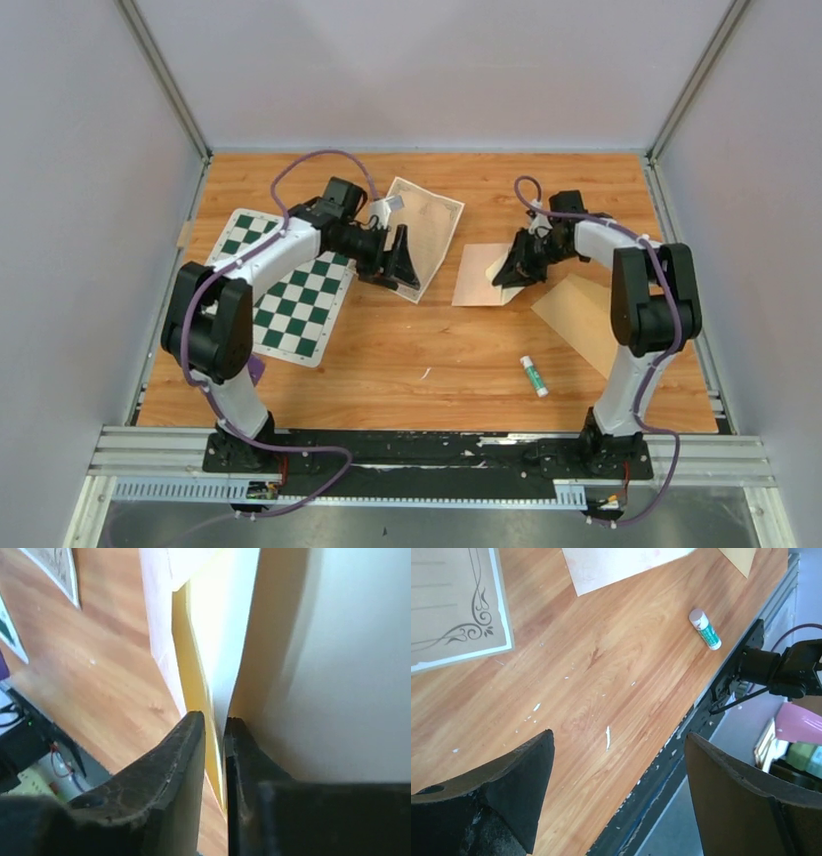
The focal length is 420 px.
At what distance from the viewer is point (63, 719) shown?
0.53 m

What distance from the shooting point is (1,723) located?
2.205ft

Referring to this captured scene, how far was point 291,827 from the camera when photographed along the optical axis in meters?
0.03

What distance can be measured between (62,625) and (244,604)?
0.742 feet

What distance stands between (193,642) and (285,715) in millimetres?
44

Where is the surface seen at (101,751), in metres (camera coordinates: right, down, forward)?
(-0.117, 0.055, 0.490)

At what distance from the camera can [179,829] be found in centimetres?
9.6

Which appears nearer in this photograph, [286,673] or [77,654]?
[286,673]

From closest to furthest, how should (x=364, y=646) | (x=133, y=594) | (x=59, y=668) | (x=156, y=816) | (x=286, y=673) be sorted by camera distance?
(x=156, y=816), (x=364, y=646), (x=286, y=673), (x=133, y=594), (x=59, y=668)

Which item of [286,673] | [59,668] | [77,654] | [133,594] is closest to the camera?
[286,673]

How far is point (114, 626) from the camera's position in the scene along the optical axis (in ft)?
0.84

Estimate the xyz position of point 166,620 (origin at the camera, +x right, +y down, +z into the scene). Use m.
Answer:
(-0.016, -0.035, 0.182)

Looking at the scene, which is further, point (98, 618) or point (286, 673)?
point (98, 618)

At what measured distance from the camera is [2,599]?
1.351 feet

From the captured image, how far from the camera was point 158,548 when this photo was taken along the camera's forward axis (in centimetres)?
16.1

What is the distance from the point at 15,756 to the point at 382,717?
581 millimetres

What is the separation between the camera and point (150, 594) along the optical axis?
0.618 feet

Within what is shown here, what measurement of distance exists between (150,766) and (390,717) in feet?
0.25

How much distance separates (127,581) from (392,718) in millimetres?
143

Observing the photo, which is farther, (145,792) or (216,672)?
(216,672)

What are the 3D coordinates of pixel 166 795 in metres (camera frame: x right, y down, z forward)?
(-0.007, 0.018, 0.082)

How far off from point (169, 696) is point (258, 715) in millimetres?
108

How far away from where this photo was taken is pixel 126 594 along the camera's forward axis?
221 millimetres
